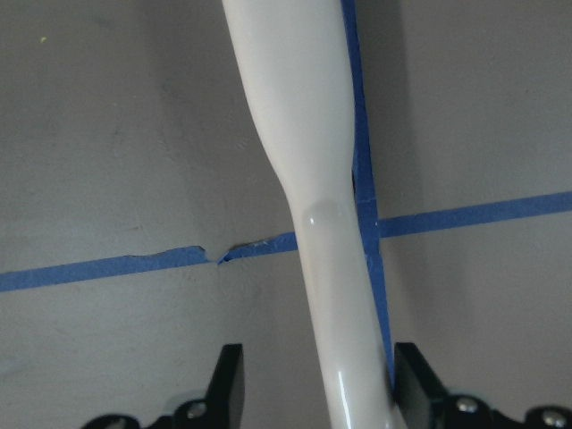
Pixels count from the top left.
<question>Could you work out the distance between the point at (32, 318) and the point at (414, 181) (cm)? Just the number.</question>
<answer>21.0</answer>
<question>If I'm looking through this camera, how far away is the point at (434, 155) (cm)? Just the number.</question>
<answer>19.6</answer>
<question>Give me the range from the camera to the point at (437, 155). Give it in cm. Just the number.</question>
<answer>19.6</answer>
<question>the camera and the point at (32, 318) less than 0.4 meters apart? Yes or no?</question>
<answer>yes</answer>
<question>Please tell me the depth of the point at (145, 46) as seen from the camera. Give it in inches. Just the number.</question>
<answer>7.3</answer>
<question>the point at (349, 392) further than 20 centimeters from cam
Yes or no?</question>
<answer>no</answer>
